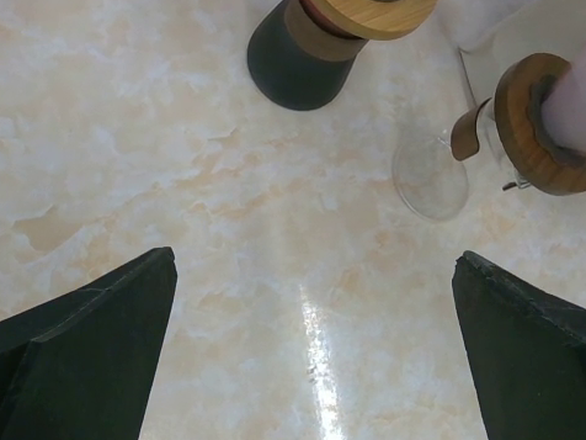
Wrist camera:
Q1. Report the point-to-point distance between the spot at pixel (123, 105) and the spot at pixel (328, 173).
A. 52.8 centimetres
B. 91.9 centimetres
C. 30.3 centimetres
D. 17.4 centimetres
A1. D.

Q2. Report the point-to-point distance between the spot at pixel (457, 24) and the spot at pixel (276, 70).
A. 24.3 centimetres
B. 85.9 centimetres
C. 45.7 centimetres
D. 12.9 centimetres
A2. A.

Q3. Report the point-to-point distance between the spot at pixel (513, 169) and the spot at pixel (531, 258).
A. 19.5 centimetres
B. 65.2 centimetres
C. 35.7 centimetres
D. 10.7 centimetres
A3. A.

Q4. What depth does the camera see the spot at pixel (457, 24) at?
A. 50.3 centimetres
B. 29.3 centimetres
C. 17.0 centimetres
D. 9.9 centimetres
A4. A.

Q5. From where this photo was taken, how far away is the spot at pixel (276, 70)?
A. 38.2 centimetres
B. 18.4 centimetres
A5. A.

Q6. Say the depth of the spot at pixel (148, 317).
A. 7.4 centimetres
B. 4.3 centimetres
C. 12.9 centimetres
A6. C.

